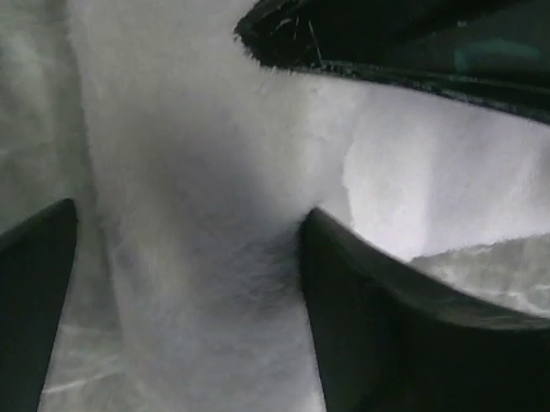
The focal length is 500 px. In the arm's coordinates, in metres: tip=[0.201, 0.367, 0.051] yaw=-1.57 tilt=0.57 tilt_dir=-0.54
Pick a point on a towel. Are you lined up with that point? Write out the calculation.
Towel: at (192, 140)
Going straight down, the gripper lands at: (183, 212)
Offset right in the picture: about 0.001 m
Offset up in the picture: about 0.026 m
Picture right, in the arm's axes = (cos(yaw), sin(yaw)) = (cos(-1.57), sin(-1.57)) = (0.001, -1.000)
Picture up, in the arm's axes = (-sin(yaw), cos(yaw)) = (1.000, 0.001)
Move = offset right * picture right + offset up * picture up = 0.001 * (0.001, -1.000) + 0.026 * (1.000, 0.001) = (0.026, -0.001) m
Target = tip + move = (0.201, 0.367) + (0.026, -0.001) = (0.227, 0.366) m
Length of the move = sqrt(0.026^2 + (-0.001)^2) = 0.026 m
Lined up (within 0.02 m)? 0.026 >= 0.02, so no
